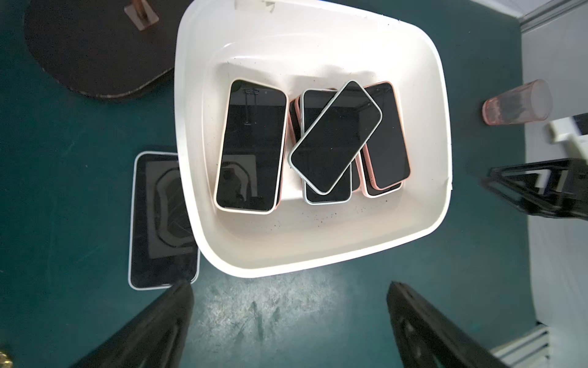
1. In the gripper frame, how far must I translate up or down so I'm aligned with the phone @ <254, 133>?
20 mm up
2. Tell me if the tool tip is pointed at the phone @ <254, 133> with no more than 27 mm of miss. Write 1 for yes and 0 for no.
0
